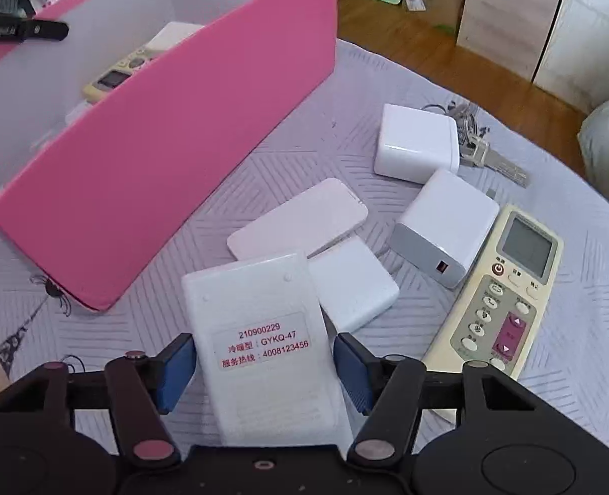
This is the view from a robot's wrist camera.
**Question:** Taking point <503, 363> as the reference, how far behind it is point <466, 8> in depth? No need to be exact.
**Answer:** 1296 millimetres

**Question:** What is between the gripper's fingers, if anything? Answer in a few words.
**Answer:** A white plastic object with a red-printed label

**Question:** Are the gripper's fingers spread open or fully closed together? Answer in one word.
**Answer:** Open

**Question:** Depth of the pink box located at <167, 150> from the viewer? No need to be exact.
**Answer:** 180 millimetres

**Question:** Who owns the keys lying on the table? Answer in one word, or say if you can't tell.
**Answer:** Unknown

